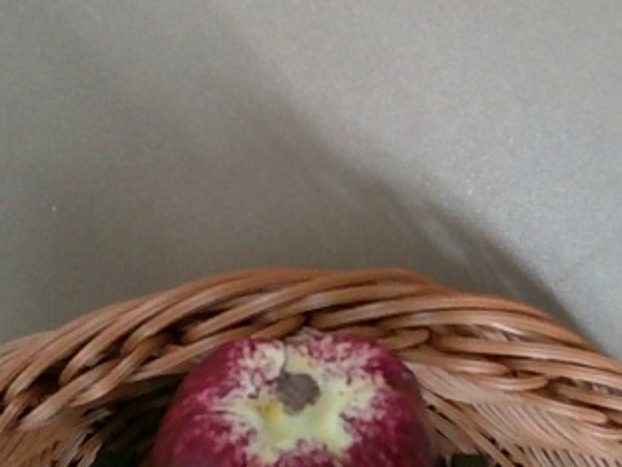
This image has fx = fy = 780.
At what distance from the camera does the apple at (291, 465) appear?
Somewhere near 13.2cm.
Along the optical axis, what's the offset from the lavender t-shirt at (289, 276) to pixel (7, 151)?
This photo doesn't show any lavender t-shirt.
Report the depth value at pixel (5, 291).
Depth: 21.9cm.
